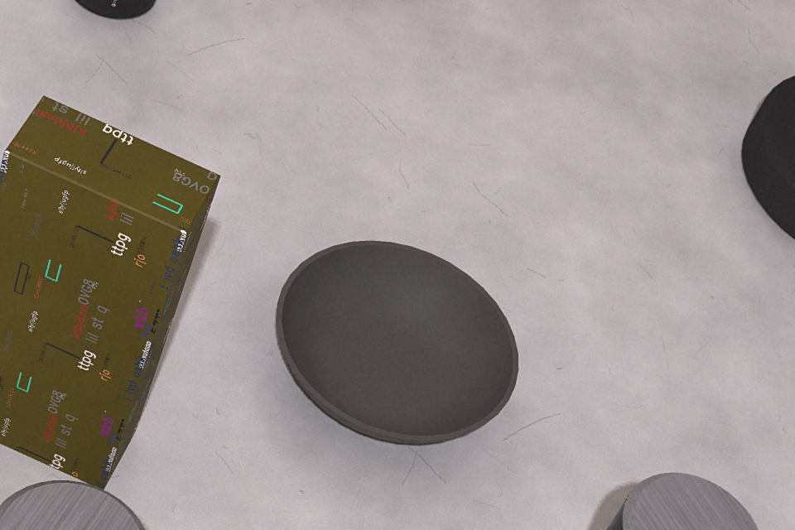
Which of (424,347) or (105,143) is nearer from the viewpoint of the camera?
(105,143)

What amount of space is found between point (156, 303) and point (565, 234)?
1.184 feet

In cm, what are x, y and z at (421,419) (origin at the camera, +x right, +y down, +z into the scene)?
(1.2, 7.8, 108.5)

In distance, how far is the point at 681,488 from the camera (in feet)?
3.11

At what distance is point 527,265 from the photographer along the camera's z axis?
1.18 m

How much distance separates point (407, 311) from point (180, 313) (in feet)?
0.39

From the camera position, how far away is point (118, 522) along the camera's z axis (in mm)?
851

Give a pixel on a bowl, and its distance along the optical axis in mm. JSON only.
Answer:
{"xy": [397, 342], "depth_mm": 1114}

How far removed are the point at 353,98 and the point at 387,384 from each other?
0.21 meters

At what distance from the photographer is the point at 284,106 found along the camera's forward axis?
1209mm

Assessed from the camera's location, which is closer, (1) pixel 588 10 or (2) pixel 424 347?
(2) pixel 424 347

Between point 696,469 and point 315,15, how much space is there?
0.36 metres

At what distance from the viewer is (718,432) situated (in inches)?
44.99

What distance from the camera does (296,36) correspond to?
1.25m

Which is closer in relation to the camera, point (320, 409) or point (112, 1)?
point (320, 409)

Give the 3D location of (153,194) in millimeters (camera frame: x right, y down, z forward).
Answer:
(-100, -29, 881)

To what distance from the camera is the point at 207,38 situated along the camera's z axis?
1.23m

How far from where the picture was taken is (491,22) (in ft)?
4.29
